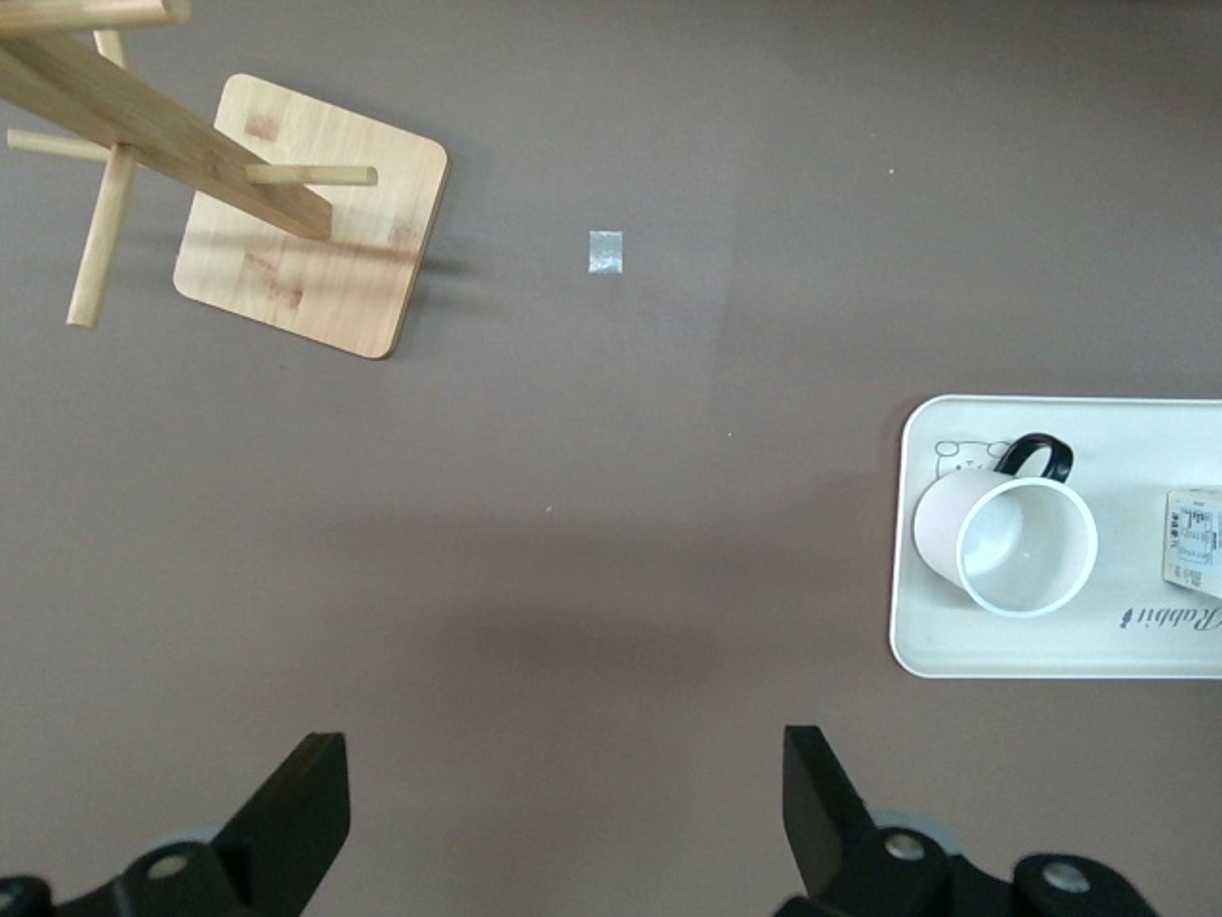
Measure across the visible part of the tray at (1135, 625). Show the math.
Physical size ≈ 21.9 cm
Edges: (1055, 398), (1055, 677)
Size in pixels = 677 - 398 = 279 px
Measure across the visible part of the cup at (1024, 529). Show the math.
Physical size ≈ 10.0 cm
Edges: (940, 573), (1081, 501)
Size in pixels = √((1081 - 940)² + (573 - 501)²) = 158 px
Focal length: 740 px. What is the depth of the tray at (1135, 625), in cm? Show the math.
Distance from the camera = focal length × physical size / size in pixels = 740 × 21.9 / 279 = 58.1 cm
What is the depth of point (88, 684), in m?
0.559
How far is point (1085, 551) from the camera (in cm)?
49.1
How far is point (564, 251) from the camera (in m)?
0.534
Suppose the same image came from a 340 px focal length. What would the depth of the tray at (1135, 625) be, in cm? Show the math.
Distance from the camera = focal length × physical size / size in pixels = 340 × 21.9 / 279 = 26.7 cm
